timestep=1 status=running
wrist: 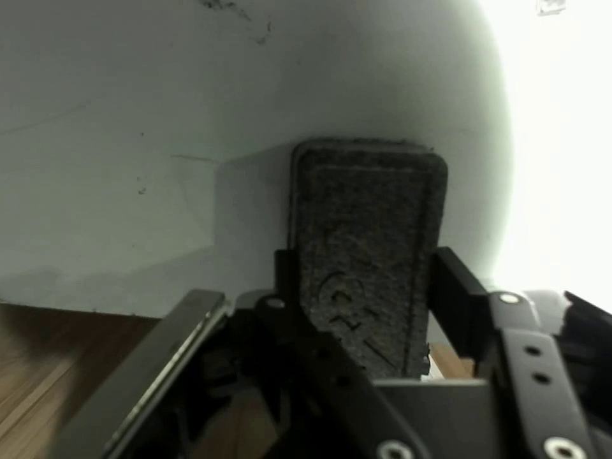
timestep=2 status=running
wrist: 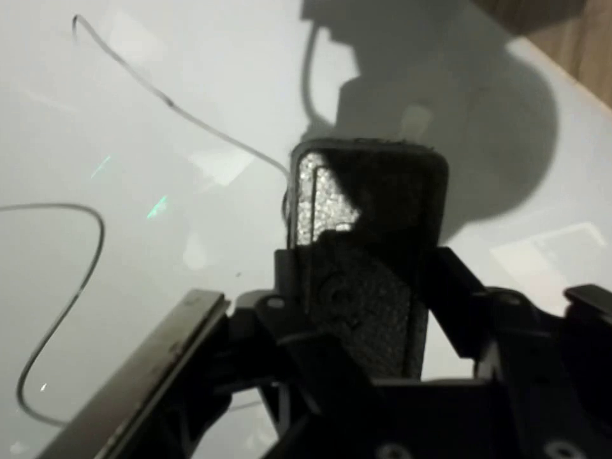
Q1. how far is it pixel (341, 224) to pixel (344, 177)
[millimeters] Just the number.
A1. 15

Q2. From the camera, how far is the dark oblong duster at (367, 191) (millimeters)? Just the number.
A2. 152

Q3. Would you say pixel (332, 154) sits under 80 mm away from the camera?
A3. No.

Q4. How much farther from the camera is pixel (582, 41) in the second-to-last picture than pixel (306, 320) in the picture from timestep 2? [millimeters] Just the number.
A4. 58

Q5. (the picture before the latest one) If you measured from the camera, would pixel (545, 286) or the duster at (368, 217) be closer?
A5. duster at (368, 217)

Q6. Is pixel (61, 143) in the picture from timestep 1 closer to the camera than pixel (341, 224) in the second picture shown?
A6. No.

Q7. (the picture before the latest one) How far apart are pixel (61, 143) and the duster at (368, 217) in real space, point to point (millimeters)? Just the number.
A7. 123

